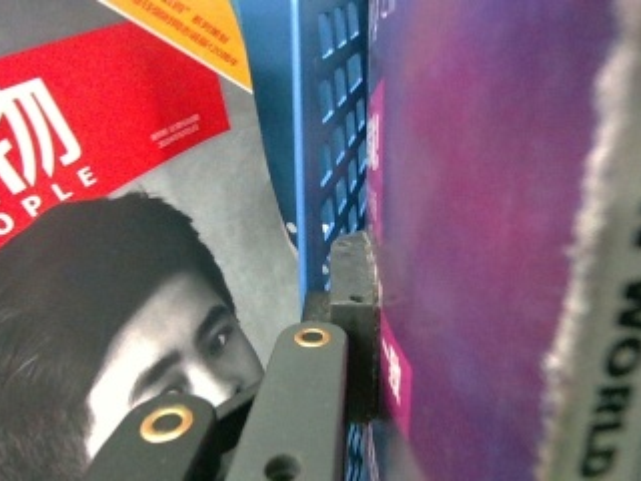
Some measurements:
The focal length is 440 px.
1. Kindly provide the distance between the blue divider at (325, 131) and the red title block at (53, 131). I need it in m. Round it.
about 0.08 m
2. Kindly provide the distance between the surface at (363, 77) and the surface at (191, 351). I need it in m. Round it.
about 0.13 m
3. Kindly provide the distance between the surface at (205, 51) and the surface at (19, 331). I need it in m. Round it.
about 0.11 m
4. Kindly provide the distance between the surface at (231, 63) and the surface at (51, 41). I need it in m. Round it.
about 0.06 m
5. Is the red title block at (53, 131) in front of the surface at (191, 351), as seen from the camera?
yes
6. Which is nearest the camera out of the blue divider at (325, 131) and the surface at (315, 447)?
the surface at (315, 447)
